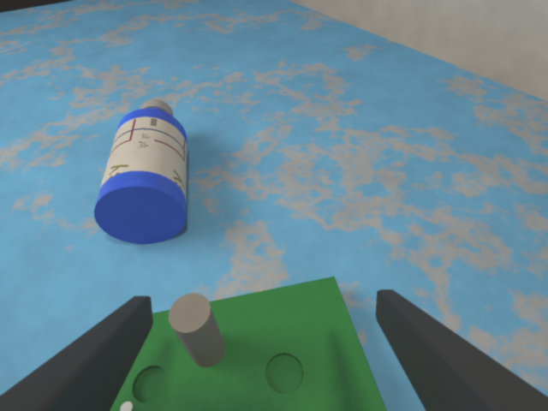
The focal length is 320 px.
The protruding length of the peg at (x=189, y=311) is 4.4 cm.
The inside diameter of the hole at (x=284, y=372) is 1.9 cm.
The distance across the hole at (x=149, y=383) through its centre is 1.6 cm.
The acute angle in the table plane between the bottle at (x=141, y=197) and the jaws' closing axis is 82 deg.
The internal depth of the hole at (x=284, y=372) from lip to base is 0.4 cm.
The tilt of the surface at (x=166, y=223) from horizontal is 90 deg.
